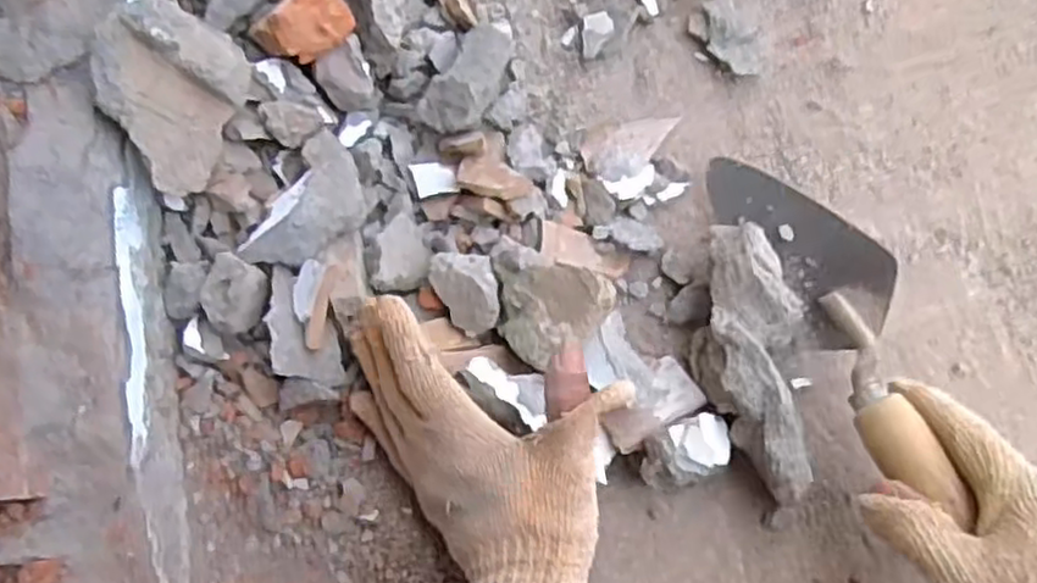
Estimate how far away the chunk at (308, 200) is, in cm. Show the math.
Opposite edges: (331, 133), (248, 262)
True span ≈ 8.9 cm
Apparent span = √((331 − 248)² + (262 − 133)²) = 153 px
Focal length ≈ 840 px
Distance = focal length × true span ÷ apparent span = 840 × 8.9 ÷ 153 = 48.9 cm
